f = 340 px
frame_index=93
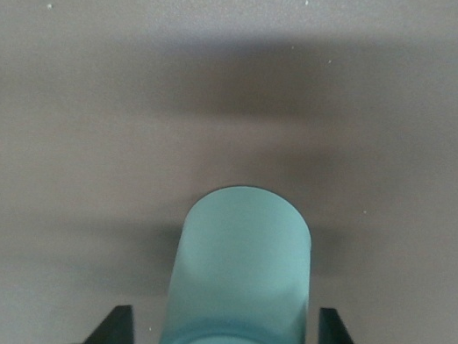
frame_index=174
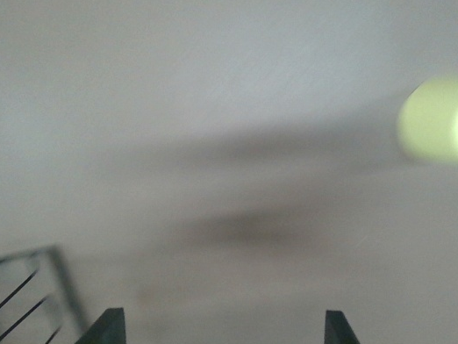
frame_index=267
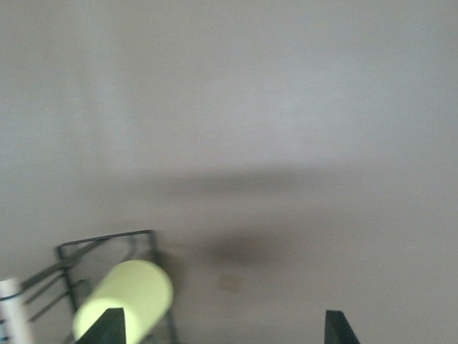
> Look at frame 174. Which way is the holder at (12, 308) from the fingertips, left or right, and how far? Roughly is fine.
left by 0.26 meters
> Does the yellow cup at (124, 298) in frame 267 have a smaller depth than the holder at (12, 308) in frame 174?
yes
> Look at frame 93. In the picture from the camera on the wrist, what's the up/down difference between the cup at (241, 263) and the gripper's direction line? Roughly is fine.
up by 0.03 meters
